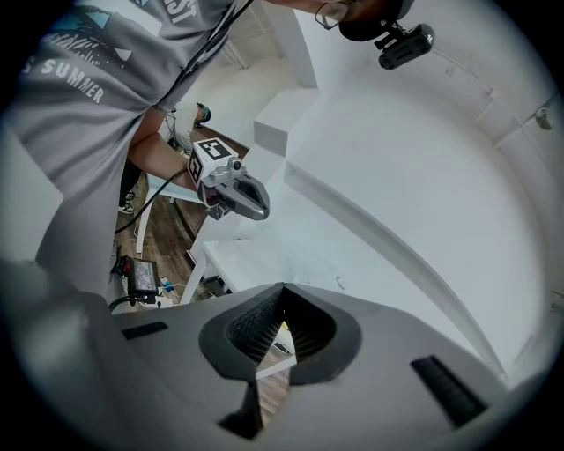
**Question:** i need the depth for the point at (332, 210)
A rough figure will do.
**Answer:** That's 0.99 m.

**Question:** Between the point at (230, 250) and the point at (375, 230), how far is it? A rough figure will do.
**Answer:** The distance is about 1.02 m.

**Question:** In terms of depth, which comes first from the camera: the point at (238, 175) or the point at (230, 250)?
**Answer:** The point at (238, 175) is in front.

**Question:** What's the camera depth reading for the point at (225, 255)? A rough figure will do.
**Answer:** The point at (225, 255) sits about 0.71 m away.

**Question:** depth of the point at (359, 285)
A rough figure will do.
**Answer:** Somewhere near 0.88 m.

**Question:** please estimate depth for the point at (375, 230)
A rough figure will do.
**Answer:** About 0.87 m from the camera.

